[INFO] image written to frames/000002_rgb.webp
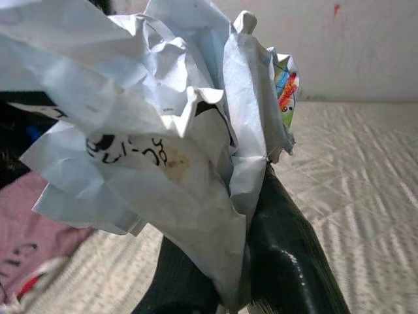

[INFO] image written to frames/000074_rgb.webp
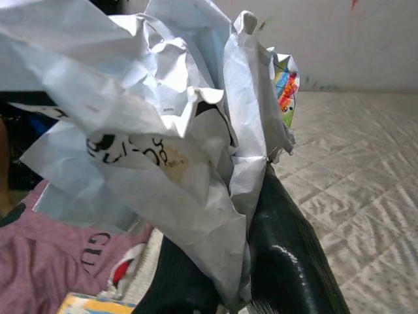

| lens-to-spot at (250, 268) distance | 0.064 metres |
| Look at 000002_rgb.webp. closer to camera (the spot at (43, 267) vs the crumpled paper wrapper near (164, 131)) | the crumpled paper wrapper near (164, 131) |
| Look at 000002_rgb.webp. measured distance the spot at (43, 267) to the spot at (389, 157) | 0.924 metres |
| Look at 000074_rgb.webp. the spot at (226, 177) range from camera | 0.066 metres |
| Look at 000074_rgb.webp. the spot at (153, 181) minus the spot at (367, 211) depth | -0.540 metres |
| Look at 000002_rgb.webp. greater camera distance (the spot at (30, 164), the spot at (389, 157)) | the spot at (389, 157) |
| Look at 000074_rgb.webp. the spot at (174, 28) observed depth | 0.087 metres |
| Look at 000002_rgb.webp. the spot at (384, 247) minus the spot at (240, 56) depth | 0.446 metres |
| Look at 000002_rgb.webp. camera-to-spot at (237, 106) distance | 0.070 metres |
